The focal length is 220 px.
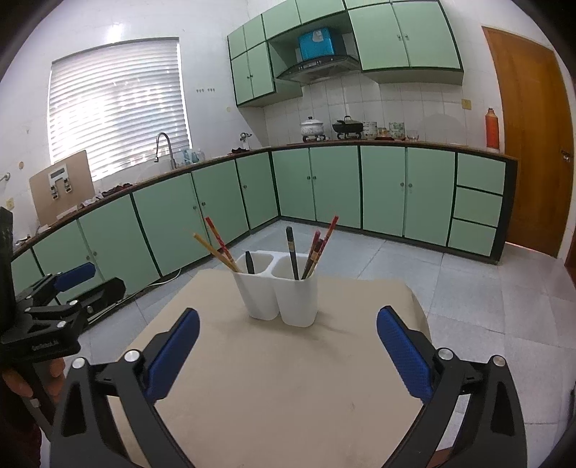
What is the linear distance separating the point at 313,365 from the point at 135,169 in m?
2.117

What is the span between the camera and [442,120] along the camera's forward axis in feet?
4.393

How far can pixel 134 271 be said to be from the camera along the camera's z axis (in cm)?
133.4

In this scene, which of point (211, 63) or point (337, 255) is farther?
point (211, 63)

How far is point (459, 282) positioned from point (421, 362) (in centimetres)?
144.3

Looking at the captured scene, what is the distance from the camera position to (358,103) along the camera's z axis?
1792mm

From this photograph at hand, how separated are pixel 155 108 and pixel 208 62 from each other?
0.872 metres

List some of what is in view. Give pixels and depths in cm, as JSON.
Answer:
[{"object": "white two-compartment utensil holder", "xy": [284, 295], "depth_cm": 37.2}, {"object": "beige table", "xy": [281, 378], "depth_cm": 30.6}]

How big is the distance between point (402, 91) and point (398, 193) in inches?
40.92

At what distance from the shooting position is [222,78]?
1960mm

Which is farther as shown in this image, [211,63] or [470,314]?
[211,63]

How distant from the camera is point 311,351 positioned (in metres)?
0.348

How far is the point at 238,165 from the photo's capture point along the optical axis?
6.087 ft

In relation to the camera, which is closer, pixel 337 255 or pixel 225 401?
pixel 225 401

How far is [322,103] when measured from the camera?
2030 millimetres

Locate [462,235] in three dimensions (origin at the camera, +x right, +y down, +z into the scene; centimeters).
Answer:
(124.8, -7.1, 122.2)

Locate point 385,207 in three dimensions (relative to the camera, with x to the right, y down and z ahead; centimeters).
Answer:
(75.3, -29.4, 158.2)

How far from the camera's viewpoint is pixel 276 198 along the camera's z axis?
2319 mm
